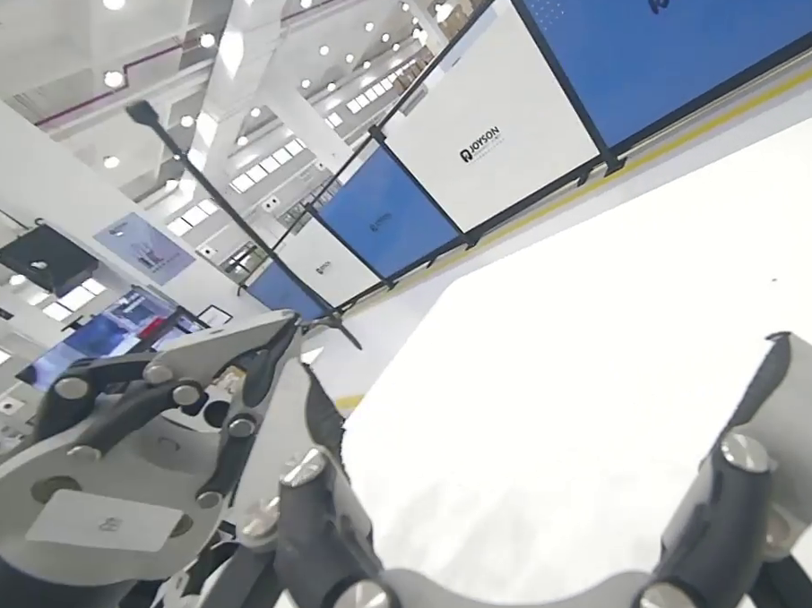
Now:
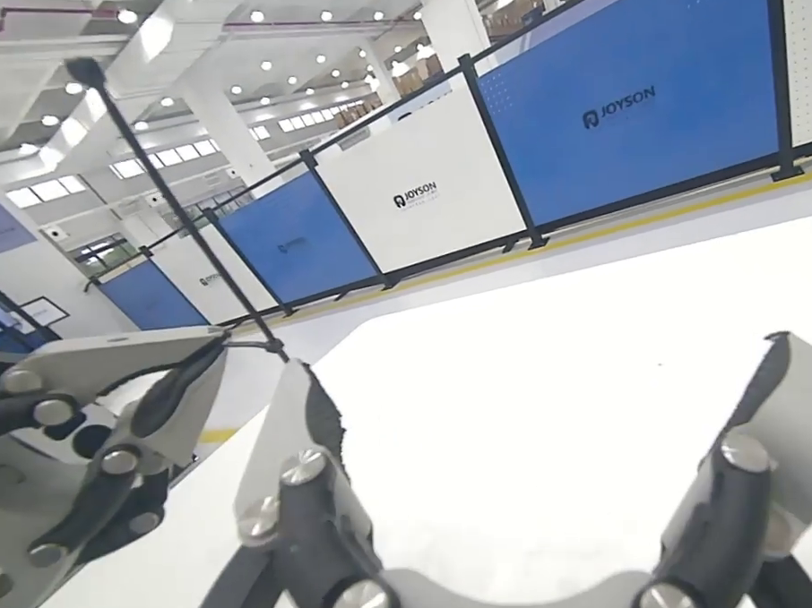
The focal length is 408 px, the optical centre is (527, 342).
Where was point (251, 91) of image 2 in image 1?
[318, 81]
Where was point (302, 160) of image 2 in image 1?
[372, 137]
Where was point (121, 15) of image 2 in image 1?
[202, 41]
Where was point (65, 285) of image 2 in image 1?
[224, 292]
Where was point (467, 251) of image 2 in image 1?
[542, 191]
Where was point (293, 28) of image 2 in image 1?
[338, 2]
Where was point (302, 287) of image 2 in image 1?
[397, 261]
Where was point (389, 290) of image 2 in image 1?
[472, 248]
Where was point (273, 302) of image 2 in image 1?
[377, 278]
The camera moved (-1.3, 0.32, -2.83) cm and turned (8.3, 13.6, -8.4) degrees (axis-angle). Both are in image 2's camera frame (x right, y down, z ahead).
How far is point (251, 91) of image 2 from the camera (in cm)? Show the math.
In image 1: (318, 81)
Lens distortion: small
Without the rotation = (318, 81) rotated by (-8.3, -13.6, 8.4) degrees = (246, 91)
Disparity in x = 246 - 251 = -5 px, too small to triangulate
Depth: about 561.2 cm
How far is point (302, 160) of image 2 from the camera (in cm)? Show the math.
In image 1: (372, 137)
Lens distortion: small
Without the rotation = (372, 137) rotated by (-8.3, -13.6, 8.4) degrees = (295, 160)
Disparity in x = 295 - 302 = -7 px, too small to triangulate
Depth: about 282.4 cm
